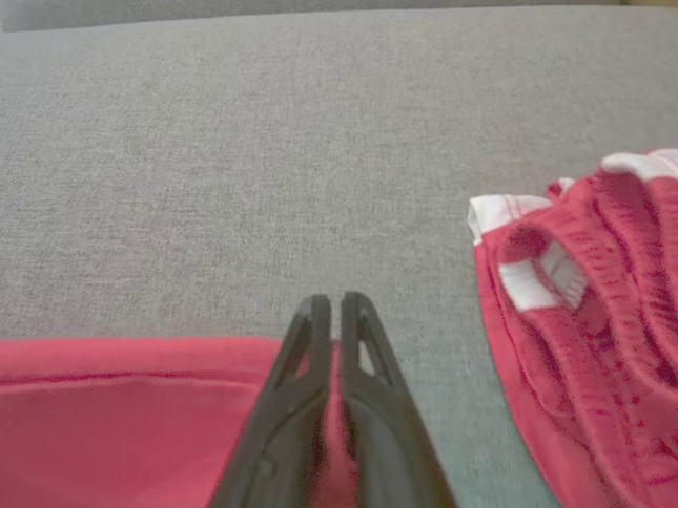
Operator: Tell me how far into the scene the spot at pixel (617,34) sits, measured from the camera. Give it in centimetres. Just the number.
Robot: 29.1
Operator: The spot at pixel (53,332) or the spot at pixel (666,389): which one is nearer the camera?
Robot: spot at pixel (666,389)
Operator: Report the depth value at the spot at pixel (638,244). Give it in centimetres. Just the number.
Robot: 16.4
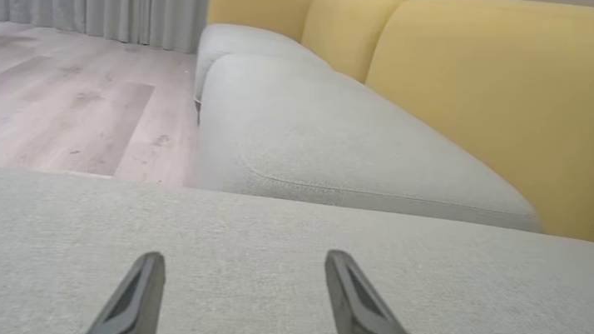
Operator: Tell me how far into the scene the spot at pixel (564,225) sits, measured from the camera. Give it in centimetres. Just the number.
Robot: 76.2
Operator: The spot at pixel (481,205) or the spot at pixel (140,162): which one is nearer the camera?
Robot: spot at pixel (481,205)
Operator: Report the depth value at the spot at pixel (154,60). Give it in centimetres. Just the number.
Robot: 290.5
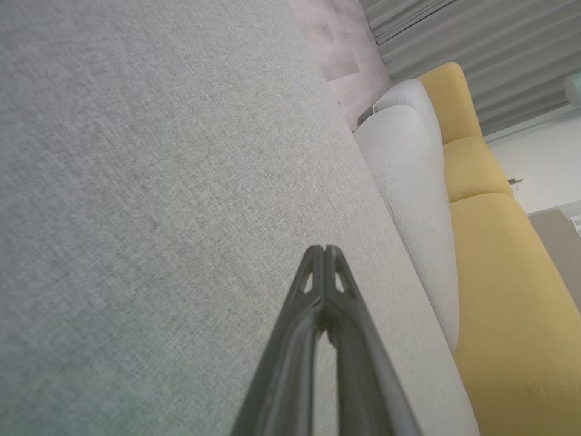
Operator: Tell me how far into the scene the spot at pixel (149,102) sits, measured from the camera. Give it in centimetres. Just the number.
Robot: 15.5
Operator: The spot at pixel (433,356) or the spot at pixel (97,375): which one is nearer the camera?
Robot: spot at pixel (97,375)
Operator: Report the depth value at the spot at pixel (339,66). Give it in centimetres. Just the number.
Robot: 174.6
